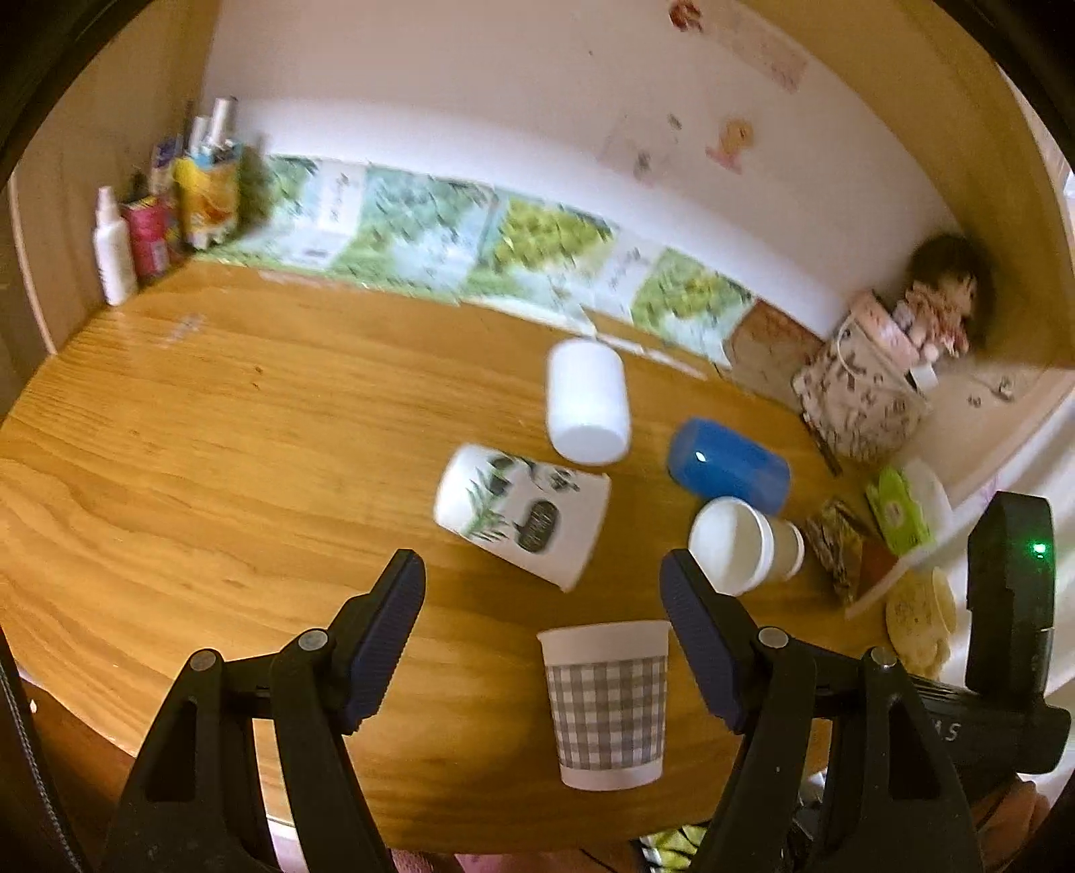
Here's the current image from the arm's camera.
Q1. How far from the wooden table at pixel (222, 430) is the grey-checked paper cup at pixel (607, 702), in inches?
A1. The distance is about 11.4 in.

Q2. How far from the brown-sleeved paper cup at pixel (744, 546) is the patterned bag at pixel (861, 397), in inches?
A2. The distance is about 14.8 in.

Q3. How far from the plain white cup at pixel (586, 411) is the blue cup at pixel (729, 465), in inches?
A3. The distance is about 5.0 in.

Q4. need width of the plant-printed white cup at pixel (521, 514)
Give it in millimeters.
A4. I'd put it at 56 mm.

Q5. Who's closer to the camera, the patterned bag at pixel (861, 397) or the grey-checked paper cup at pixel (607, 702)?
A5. It's the grey-checked paper cup.

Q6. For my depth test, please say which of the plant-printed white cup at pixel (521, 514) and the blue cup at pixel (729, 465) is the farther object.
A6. Probably the blue cup.

